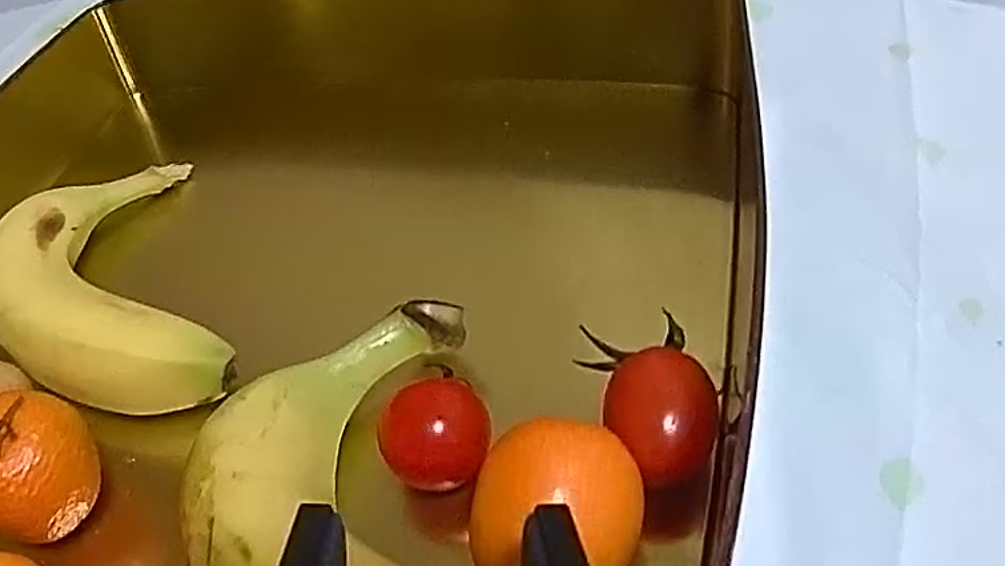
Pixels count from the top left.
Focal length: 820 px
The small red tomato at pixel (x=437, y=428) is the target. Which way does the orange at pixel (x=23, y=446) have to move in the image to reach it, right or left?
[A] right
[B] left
A
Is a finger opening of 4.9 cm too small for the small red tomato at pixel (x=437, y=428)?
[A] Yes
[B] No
B
